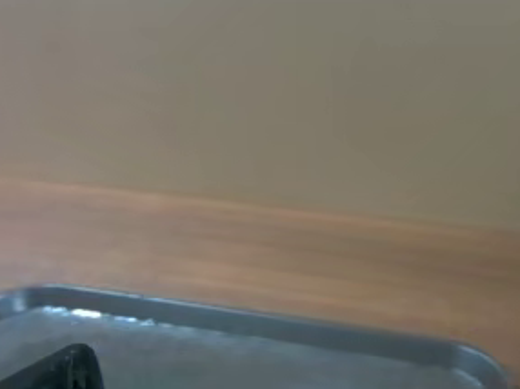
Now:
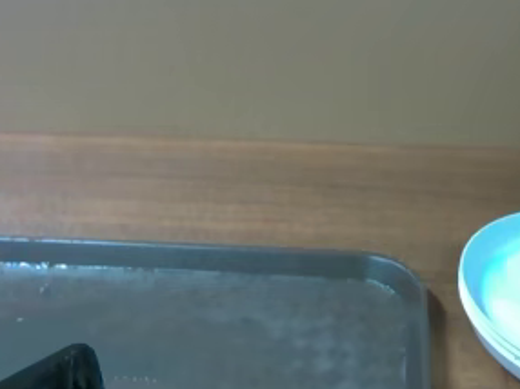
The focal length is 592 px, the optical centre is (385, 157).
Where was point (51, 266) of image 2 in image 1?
[156, 324]
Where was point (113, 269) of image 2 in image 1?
[211, 333]
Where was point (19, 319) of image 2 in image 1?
[125, 373]
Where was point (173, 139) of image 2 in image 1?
[270, 207]
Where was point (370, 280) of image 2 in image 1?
[457, 371]
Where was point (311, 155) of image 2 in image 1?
[400, 234]
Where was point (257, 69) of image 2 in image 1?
[354, 148]
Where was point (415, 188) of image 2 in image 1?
[502, 276]
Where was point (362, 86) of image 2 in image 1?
[454, 170]
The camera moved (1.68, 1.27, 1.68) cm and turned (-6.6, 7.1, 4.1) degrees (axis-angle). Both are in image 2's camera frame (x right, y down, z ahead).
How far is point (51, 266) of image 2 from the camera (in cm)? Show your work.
Same point in image 1: (156, 324)
Lens distortion: small
Corrected for the turn = (156, 324) rotated by (6.6, -7.1, -4.1) degrees = (86, 278)
Parallax in x = 86 − 51 = 35 px
Pixels from centre = 86 − 385 = -299 px
Depth = (focal length × move right − pixels from centre × move ahead) / parallax = (592 × 1.68 − (-299) × 1.68) / 35 = (994.56 − (-502.32)) / 35 = 1496.88 / 35 = 42.8 cm
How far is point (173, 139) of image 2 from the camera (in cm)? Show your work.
Same point in image 1: (270, 207)
Lens distortion: small
Corrected for the turn = (270, 207) rotated by (6.6, -7.1, -4.1) degrees = (194, 150)
Parallax in x = 194 − 173 = 21 px
Pixels from centre = 194 − 385 = -191 px
Depth = (focal length × move right − pixels from centre × move ahead) / parallax = (592 × 1.68 − (-191) × 1.68) / 21 = (994.56 − (-320.88)) / 21 = 1315.44 / 21 = 62.6 cm
